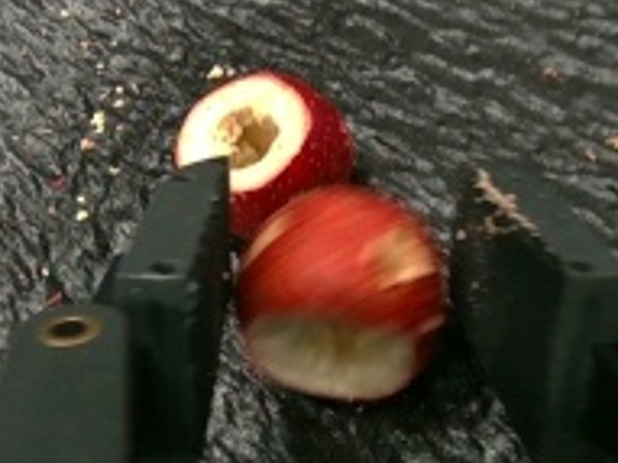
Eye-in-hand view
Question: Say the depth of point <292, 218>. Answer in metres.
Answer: 0.091m

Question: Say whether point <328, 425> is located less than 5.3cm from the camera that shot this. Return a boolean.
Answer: False

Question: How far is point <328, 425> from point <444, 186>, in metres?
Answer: 0.046m

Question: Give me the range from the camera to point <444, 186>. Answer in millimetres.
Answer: 127mm

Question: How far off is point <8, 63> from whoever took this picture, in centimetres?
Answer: 17.5cm

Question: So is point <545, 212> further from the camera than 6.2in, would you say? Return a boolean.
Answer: False

